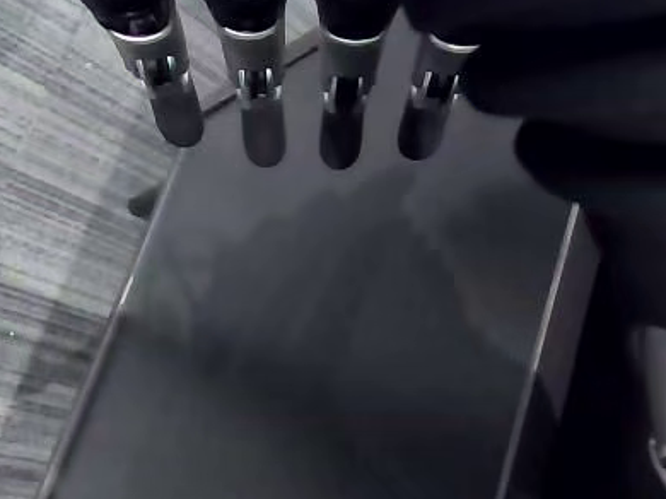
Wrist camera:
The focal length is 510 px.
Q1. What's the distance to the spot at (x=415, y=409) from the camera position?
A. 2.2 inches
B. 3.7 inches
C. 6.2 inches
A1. C.

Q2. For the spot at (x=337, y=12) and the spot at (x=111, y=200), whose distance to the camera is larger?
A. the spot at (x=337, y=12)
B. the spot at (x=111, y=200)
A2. B.

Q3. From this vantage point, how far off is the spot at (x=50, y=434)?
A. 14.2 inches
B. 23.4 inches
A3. B.

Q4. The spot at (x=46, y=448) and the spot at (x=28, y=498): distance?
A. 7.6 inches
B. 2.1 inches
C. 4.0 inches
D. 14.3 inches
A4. B.

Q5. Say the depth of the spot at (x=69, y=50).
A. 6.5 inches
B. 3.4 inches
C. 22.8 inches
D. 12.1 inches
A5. C.

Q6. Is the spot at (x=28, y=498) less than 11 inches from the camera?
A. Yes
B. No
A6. B.

